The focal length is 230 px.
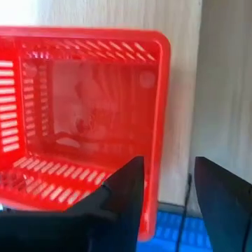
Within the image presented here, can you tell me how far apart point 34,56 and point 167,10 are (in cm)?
12.0

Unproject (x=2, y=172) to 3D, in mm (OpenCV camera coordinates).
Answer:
(-104, 40, 205)

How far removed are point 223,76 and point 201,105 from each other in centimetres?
3.1

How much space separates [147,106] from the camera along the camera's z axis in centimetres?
17.8

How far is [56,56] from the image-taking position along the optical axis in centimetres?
20.0

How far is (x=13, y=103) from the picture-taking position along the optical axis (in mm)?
213

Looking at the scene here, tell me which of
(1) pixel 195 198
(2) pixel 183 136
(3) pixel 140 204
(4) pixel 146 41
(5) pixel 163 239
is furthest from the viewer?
(5) pixel 163 239

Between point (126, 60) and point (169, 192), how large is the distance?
0.367 ft

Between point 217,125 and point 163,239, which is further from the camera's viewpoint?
point 163,239

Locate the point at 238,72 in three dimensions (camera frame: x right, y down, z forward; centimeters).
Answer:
(9.7, -4.6, 18.6)

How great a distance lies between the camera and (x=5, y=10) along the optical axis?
21.5 cm

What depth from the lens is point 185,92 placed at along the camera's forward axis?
6.43 inches

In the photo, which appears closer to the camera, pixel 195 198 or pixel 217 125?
pixel 217 125

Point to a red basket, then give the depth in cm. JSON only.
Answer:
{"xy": [56, 119], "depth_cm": 21.3}

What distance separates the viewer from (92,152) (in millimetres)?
204

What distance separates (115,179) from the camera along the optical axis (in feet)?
0.258

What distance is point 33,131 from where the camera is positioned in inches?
8.77

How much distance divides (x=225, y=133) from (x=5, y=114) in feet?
0.642
